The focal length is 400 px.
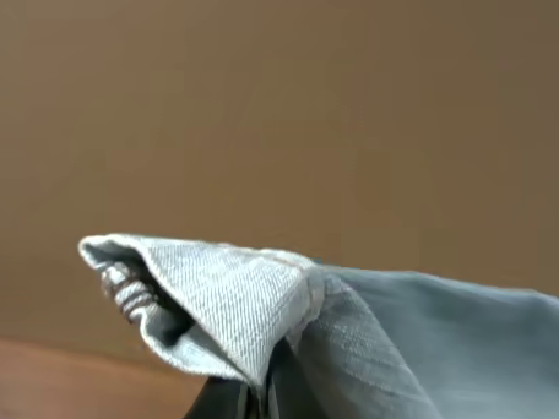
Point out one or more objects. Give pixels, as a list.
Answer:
- shorts [226, 298]

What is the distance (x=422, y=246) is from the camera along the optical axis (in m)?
0.482

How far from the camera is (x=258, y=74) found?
14.85 inches

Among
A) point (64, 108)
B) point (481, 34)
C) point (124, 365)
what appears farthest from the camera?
point (124, 365)

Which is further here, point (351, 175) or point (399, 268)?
point (399, 268)

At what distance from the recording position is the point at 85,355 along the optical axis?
59.4 cm

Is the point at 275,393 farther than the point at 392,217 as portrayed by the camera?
No

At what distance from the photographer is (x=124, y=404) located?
1.797 ft

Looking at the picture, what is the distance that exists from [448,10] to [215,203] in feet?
0.962

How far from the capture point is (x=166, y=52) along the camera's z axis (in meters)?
0.367

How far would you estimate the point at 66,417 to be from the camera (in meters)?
0.512

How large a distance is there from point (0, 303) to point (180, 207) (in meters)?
0.323

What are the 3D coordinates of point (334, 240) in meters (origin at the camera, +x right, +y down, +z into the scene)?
(0.065, 0.037, 0.479)

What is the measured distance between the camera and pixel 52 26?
0.355m

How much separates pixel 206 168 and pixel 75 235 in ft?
0.642

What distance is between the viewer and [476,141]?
0.408 m

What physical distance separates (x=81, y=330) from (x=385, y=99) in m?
0.519

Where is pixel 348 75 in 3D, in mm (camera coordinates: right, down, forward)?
(64, -126, 376)
